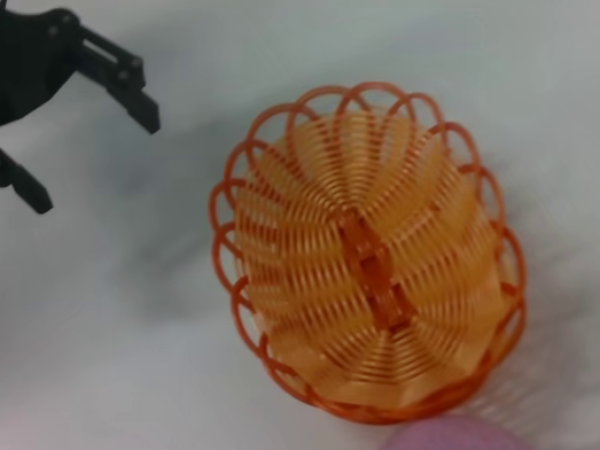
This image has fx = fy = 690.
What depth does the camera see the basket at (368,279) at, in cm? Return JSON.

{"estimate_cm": 33}

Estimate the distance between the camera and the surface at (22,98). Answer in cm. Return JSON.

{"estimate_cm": 34}

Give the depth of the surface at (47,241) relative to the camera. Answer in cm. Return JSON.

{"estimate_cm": 42}

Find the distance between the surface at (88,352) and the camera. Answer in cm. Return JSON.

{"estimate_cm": 36}

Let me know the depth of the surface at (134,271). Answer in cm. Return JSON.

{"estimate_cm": 38}

